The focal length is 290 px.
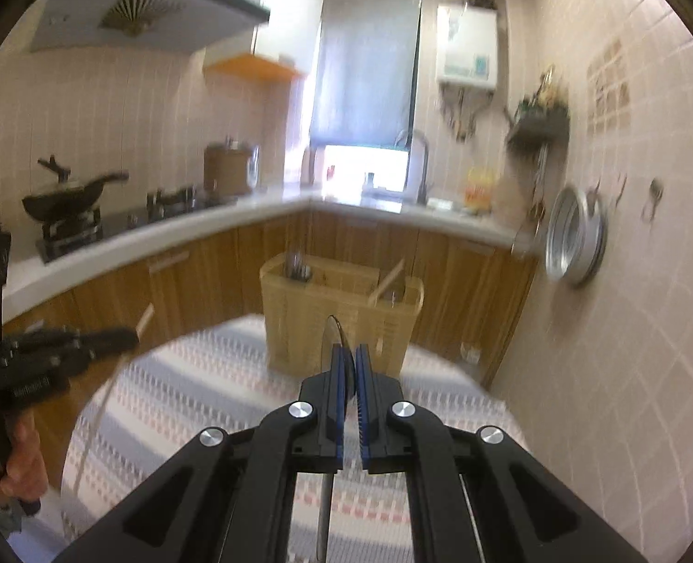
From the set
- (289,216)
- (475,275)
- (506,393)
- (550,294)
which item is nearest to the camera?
(550,294)

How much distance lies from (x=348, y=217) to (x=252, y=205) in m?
0.436

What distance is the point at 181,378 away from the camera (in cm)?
33.6

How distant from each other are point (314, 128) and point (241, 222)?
1157 millimetres

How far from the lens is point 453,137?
1.404m

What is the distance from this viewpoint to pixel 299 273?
36.3cm

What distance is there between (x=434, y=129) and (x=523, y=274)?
98.3 centimetres

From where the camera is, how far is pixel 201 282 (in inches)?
32.25

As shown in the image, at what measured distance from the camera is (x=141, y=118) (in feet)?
2.824

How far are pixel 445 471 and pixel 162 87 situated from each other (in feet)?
5.046

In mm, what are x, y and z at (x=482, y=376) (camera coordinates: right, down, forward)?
(613, 425, 1132)

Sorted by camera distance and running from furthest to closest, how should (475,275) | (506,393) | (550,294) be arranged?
(475,275)
(506,393)
(550,294)

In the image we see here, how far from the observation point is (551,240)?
2.244 feet

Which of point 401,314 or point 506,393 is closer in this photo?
point 401,314

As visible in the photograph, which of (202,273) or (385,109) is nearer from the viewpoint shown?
(202,273)

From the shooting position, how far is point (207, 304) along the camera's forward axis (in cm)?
86.8

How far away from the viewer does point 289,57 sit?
1.115 metres

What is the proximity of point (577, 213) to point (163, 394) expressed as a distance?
1.004m

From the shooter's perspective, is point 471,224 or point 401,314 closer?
point 401,314

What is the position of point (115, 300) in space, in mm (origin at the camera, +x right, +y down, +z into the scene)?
(-577, 44, 536)

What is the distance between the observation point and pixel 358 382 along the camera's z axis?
97mm

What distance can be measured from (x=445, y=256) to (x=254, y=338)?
0.893 metres

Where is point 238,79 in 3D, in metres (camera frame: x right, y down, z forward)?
(-0.629, -1.167, 1.255)
